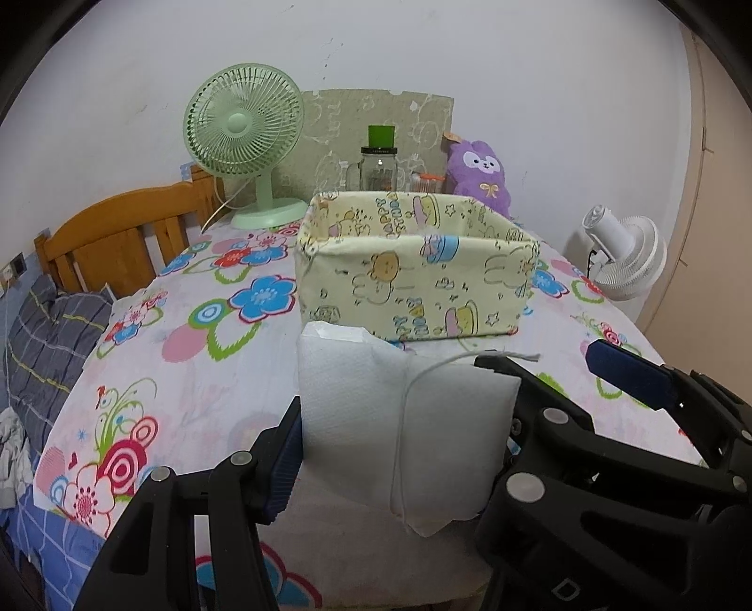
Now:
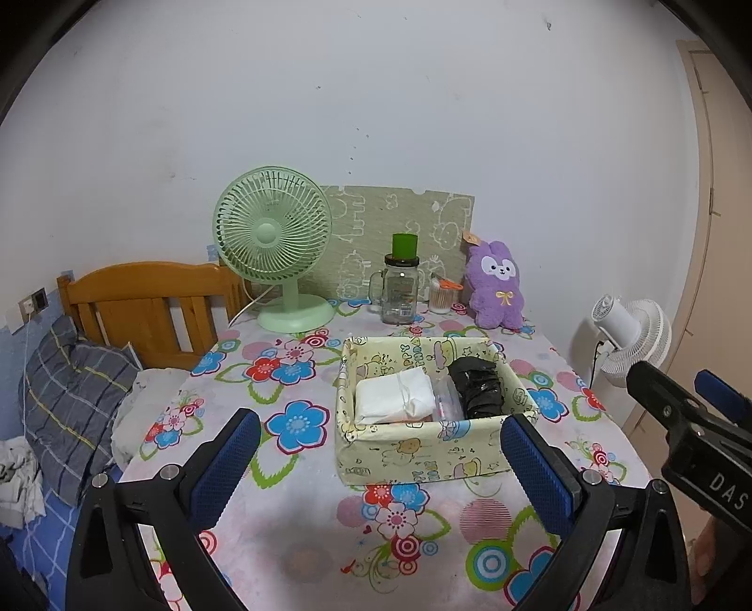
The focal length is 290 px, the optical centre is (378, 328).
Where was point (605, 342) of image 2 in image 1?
[598, 251]
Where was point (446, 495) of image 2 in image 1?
[439, 355]
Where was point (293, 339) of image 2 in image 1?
[266, 231]
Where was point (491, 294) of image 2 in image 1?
[475, 186]
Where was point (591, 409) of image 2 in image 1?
[592, 293]
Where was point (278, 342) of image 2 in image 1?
[250, 236]
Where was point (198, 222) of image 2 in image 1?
[170, 143]
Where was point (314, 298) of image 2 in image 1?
[289, 199]
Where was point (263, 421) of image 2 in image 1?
[227, 298]
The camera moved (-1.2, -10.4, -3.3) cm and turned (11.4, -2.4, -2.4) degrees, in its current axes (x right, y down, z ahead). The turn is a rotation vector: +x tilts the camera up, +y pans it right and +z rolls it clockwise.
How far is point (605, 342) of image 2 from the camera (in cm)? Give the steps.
In image 1: (598, 251)
Lens distortion: too large to triangulate
Depth ≈ 64.8 cm
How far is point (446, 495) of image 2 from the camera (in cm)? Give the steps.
In image 1: (439, 355)
Lens distortion: too large to triangulate
Depth ≈ 26.4 cm
